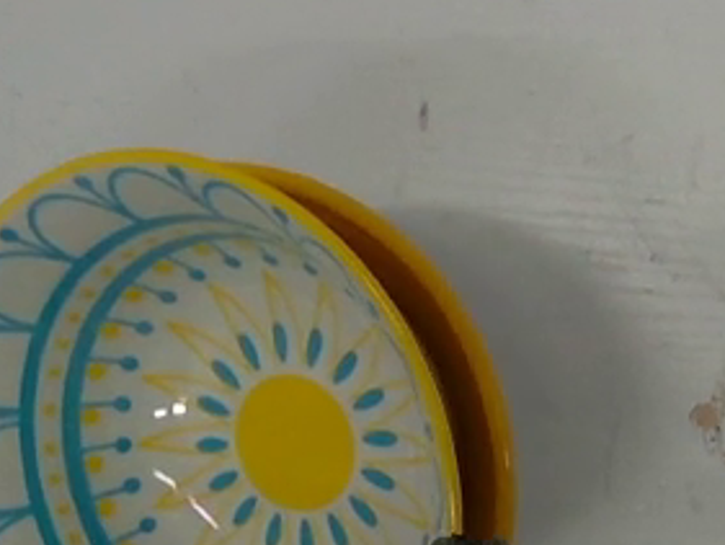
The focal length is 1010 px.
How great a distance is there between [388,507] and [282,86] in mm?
129

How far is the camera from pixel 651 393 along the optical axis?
0.792 feet

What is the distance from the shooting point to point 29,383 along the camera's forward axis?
22.6cm

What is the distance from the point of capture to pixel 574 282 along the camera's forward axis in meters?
0.251

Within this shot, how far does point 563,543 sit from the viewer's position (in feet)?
0.817

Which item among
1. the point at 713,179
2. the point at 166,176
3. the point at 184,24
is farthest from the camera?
the point at 184,24

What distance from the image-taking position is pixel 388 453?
0.211 meters

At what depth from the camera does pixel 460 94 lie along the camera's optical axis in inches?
10.50

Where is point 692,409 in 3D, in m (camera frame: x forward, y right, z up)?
(0.237, 0.081, -0.033)

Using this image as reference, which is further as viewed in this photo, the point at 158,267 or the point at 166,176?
the point at 158,267

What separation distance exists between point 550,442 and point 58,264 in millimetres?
123

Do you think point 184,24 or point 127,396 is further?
point 184,24

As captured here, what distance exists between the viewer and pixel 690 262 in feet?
0.784

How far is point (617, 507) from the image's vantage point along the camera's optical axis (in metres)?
0.244

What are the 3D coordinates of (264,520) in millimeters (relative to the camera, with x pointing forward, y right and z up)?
(227, -22, -56)

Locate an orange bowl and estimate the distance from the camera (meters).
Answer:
(483, 401), 0.171 meters

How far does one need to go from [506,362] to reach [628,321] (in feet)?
0.110
